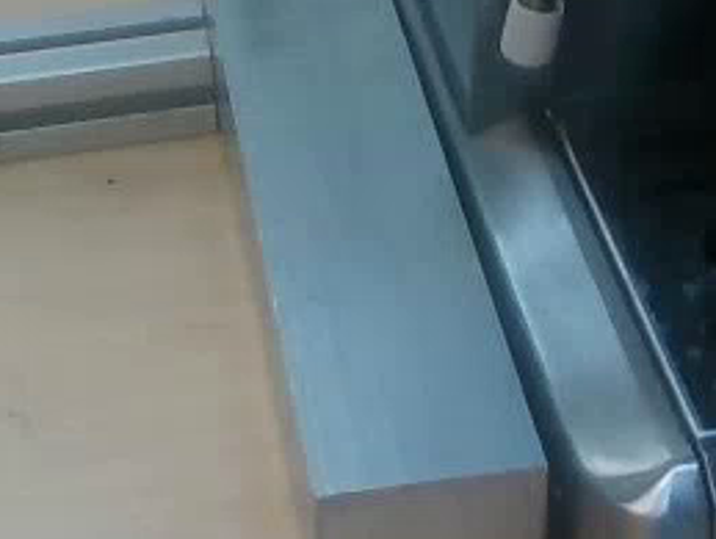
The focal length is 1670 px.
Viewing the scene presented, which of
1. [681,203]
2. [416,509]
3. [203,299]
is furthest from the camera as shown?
[203,299]

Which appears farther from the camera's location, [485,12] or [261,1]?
[261,1]

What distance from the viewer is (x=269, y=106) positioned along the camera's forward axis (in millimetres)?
443

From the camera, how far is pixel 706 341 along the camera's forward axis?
370 millimetres

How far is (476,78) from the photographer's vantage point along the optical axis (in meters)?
0.420

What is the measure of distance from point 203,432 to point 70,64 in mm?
127

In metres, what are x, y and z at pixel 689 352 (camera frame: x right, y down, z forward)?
(0.072, 0.018, 0.368)

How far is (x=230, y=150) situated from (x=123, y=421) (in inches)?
3.42

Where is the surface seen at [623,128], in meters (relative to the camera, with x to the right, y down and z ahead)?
(0.065, -0.034, 0.420)

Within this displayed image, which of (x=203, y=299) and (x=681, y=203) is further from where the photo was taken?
(x=203, y=299)

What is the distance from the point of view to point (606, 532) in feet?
1.157

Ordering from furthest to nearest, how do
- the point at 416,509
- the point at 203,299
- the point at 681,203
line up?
1. the point at 203,299
2. the point at 681,203
3. the point at 416,509

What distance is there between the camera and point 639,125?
1.381ft

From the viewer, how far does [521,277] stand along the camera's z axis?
1.287ft

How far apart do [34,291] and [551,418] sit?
0.166 m

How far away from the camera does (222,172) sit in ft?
1.627

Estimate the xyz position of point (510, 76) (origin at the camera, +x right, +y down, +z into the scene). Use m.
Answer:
(0.037, -0.047, 0.418)

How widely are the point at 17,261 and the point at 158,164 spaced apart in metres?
0.055

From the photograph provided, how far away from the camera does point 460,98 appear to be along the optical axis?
43.4cm

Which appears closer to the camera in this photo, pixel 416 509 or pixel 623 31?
pixel 416 509

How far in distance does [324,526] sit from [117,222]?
15.7 cm

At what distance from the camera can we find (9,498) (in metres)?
0.410

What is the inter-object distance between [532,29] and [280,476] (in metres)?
0.124
